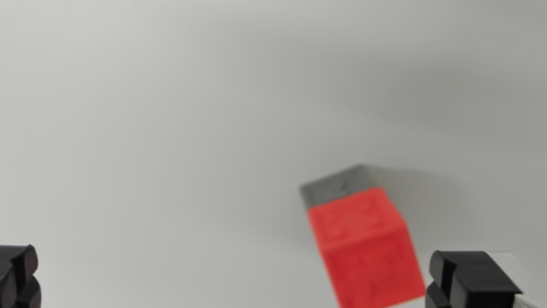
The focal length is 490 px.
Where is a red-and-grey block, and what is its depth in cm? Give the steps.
Location: (359, 229)
Edge pixels: (321, 253), (406, 225)
Span in pixels = sqrt((406 - 321)**2 + (253 - 225)**2) = 89 px
Physical span ~ 5.3 cm
Distance from the camera = focal length * physical span / span in pixels = 490 * 5.3 / 89 = 29.2 cm
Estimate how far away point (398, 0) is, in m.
0.361
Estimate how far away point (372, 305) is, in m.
0.308
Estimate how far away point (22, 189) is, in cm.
40.1
